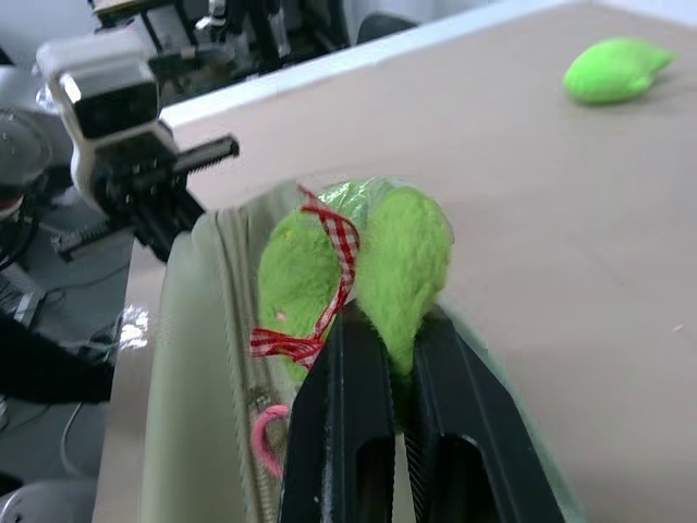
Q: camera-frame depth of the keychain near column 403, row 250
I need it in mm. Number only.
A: 76
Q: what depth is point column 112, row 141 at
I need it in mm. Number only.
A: 254
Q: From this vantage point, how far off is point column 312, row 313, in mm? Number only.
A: 121
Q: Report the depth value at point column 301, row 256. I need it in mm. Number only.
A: 123
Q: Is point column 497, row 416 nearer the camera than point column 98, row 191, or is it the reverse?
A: point column 497, row 416
